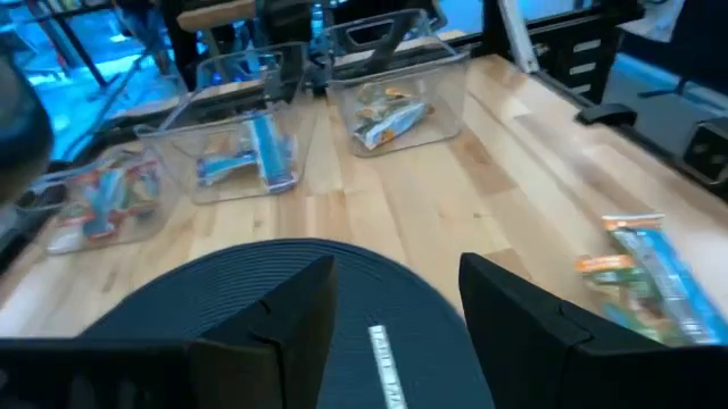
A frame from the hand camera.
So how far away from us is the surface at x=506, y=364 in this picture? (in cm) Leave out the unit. 7.7
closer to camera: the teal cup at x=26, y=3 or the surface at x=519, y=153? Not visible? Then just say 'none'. none
